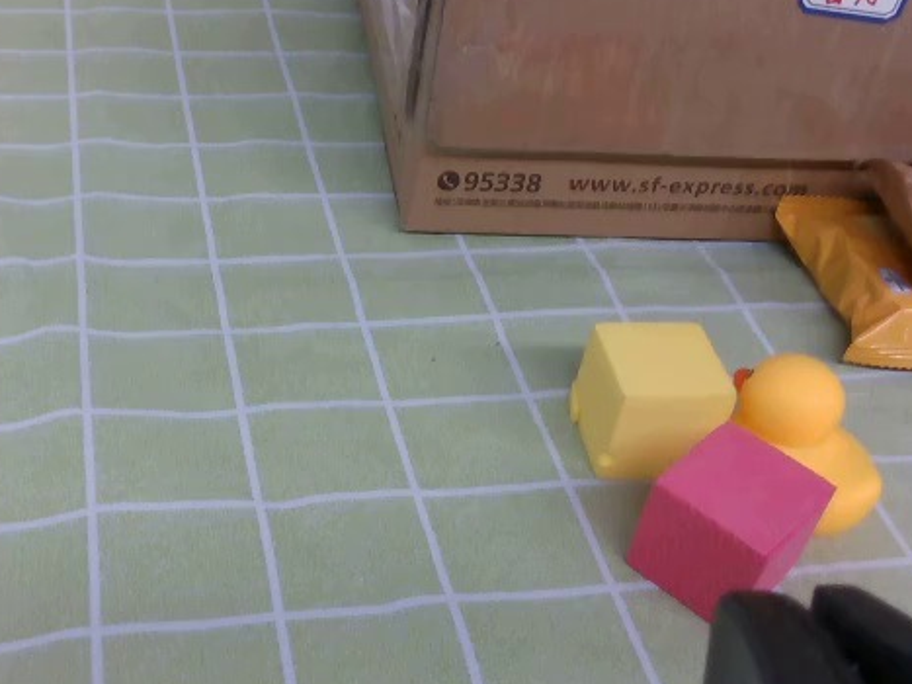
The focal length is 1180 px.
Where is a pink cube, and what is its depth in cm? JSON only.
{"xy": [727, 518], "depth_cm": 31.8}
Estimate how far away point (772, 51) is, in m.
0.415
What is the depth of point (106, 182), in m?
0.467
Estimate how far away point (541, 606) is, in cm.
33.4
